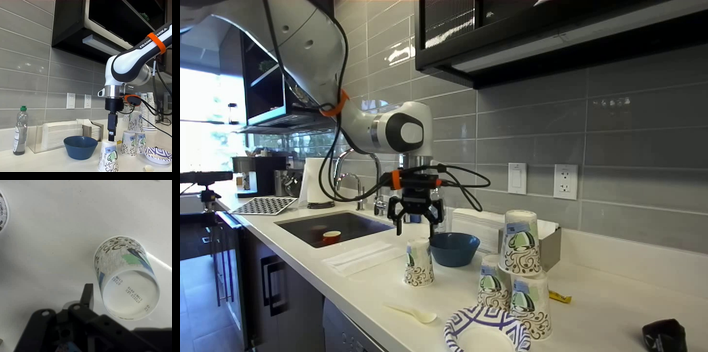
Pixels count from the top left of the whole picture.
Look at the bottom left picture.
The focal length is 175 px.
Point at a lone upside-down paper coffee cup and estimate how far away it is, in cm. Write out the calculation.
Pixel: (128, 285)
Endpoints: (99, 287), (152, 268)
Size in the image = √((152 − 99)² + (287 − 268)²) = 56 px
True size ≈ 5.9 cm
Depth = focal length × true size / size in the image = 175 × 5.9 / 56 = 18.4 cm
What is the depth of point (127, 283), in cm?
18.1
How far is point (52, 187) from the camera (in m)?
0.246
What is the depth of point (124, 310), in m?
0.193
